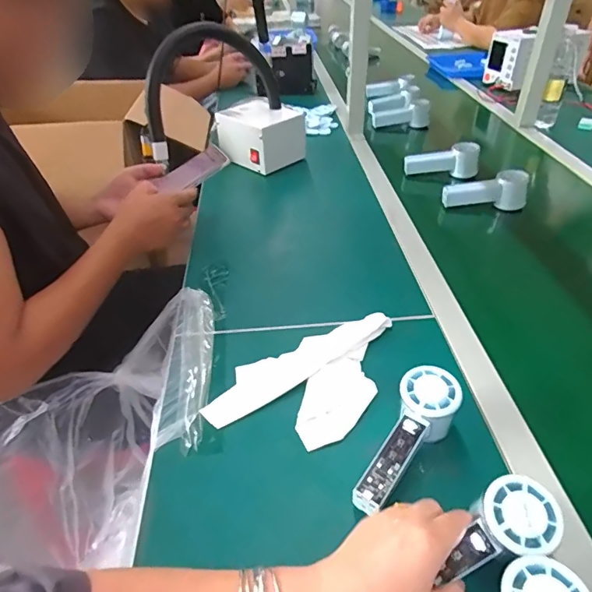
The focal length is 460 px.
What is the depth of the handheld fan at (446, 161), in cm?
97.7
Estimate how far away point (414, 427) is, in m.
0.429
